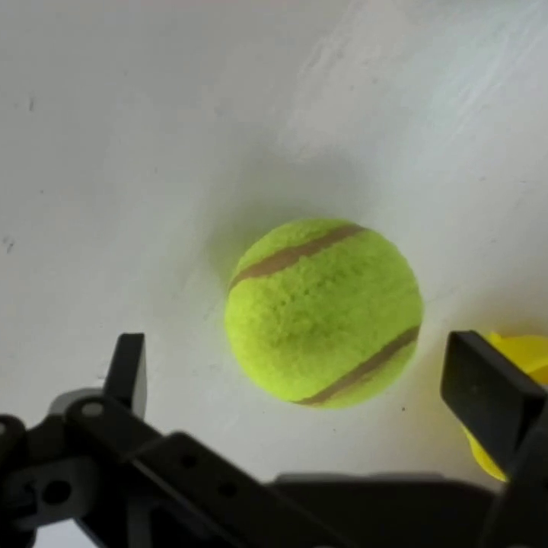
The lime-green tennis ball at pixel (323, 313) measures 6 centimeters across.
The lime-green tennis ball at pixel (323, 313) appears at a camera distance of 17 centimeters.
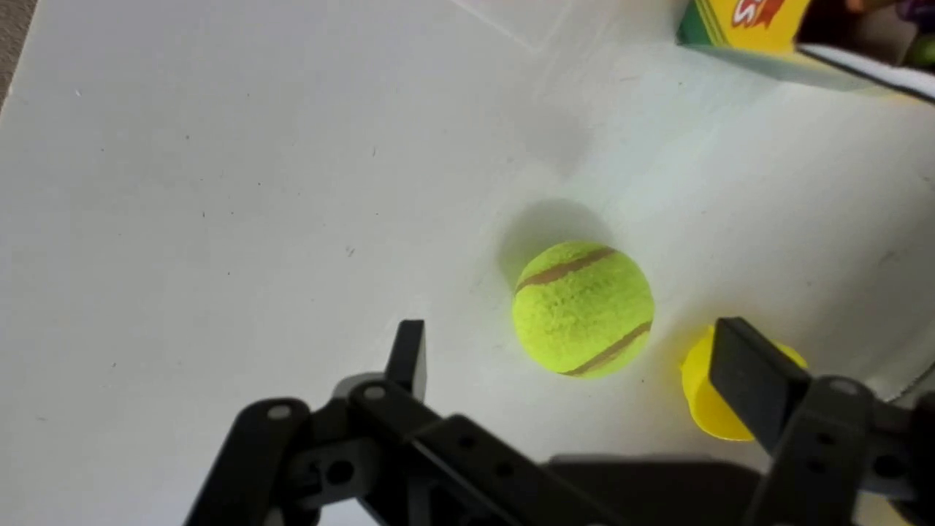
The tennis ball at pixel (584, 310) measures 6 centimeters across.
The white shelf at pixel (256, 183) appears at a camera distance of 25 centimeters.
